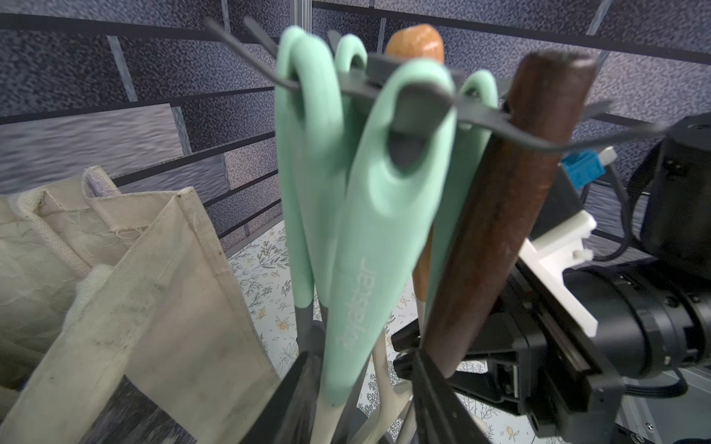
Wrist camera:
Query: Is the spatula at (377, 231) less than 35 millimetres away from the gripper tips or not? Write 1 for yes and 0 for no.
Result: 0
